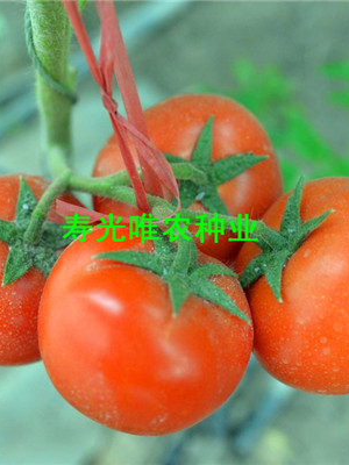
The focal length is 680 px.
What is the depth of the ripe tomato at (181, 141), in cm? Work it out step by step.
Edge pixels: (109, 137), (273, 203)
Actual span ~ 7.3 cm
Span in pixels = sqrt((273 - 109)**2 + (203 - 137)**2) = 177 px
Depth = focal length * actual span / span in pixels = 680 * 7.3 / 177 = 28.0 cm
